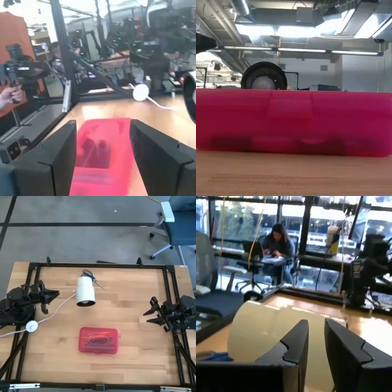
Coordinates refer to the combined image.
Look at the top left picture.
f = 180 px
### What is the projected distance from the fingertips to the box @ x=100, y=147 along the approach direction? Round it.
10 inches or so.

